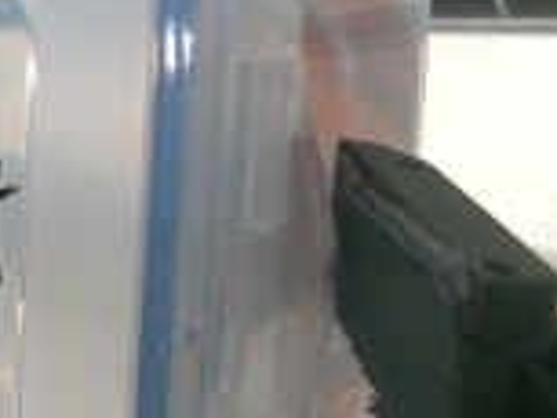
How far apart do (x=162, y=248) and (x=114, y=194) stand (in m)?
0.012

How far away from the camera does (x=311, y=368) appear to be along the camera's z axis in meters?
0.118

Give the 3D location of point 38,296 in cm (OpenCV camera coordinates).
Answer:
(-3.4, 1.3, 10.9)

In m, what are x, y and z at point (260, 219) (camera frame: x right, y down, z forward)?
(-0.002, 0.001, 0.093)

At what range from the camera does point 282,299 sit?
0.100 m

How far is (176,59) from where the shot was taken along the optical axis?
82 mm

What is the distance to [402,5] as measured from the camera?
0.442 feet

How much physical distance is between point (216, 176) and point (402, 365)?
0.091 ft

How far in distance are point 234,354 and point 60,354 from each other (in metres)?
0.026

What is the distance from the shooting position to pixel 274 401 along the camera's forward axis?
106 millimetres

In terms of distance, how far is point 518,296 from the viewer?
7.8 centimetres

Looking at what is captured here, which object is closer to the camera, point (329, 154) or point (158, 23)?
point (158, 23)

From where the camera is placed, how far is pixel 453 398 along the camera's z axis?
0.264 feet

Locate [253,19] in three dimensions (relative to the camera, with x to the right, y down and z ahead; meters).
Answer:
(-0.003, -0.020, 0.086)

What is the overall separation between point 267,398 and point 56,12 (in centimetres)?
5.6

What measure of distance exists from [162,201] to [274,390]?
3.3 centimetres

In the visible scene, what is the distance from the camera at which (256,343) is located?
97mm

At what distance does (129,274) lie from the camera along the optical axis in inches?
3.61

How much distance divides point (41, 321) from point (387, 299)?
4.8 centimetres
